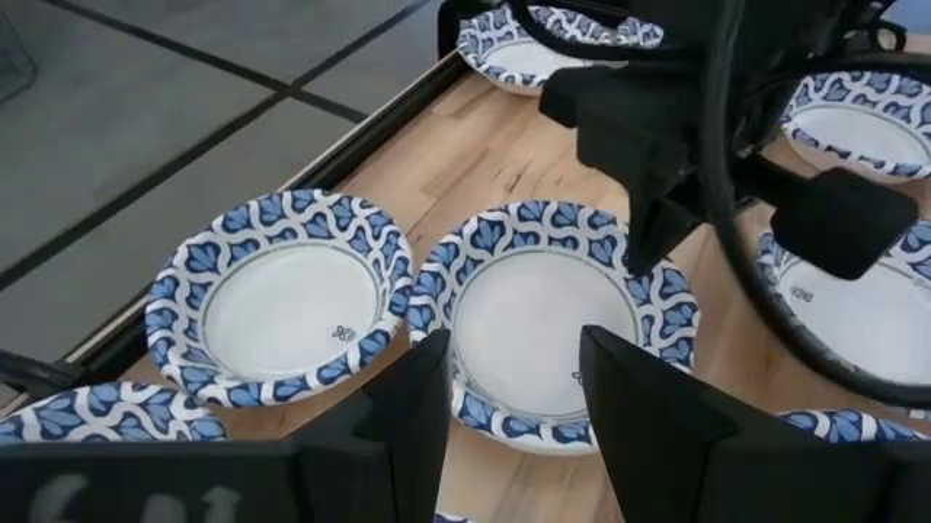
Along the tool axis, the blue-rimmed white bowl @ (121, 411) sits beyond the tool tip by 140 millimetres.
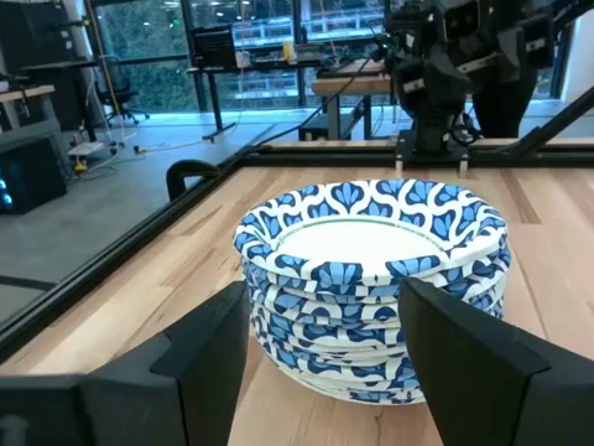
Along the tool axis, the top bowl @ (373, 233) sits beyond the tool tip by 211 millimetres.
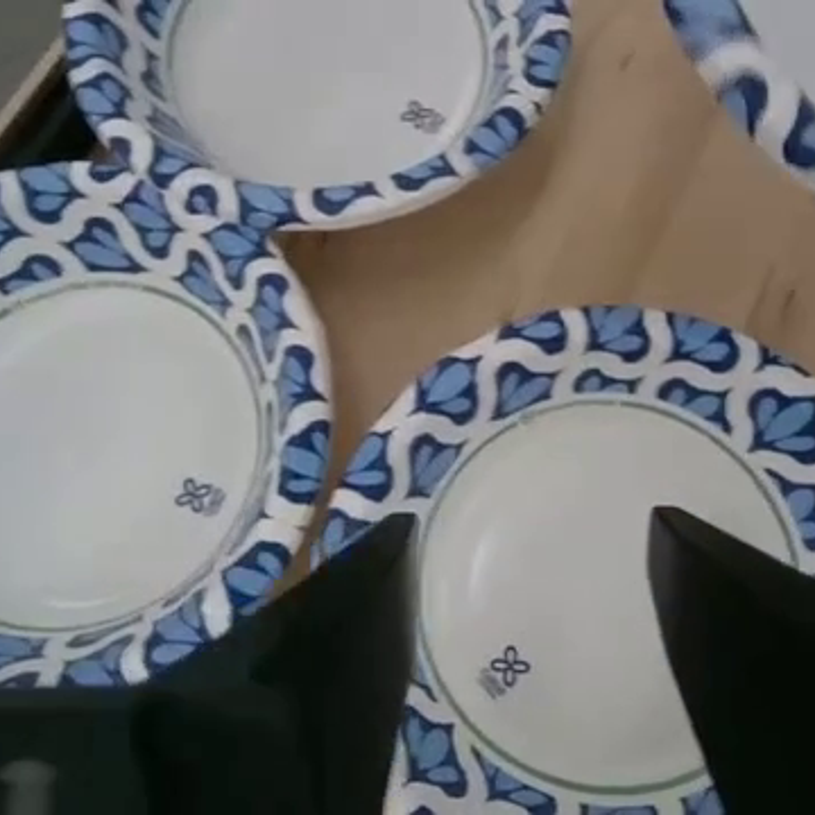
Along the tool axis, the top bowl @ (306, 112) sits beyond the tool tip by 233 millimetres.
